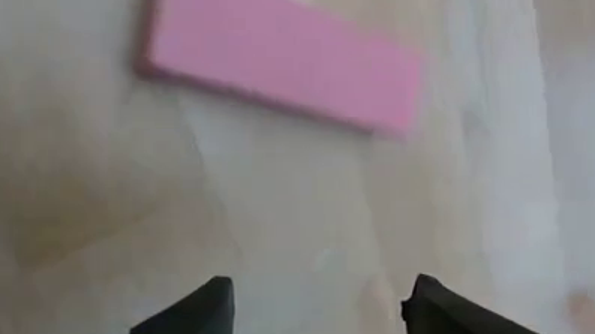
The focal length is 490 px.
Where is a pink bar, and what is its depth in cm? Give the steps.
Position in the image: (276, 65)
Edge pixels: (267, 105), (293, 0)
Apparent span = √((293 − 267)² + (105 − 0)²) = 108 px
Physical span ≈ 2.8 cm
Distance from the camera = focal length × physical span / apparent span = 490 × 2.8 / 108 = 12.7 cm
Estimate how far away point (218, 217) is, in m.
0.13
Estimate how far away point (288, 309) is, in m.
0.14
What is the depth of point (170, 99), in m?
0.12
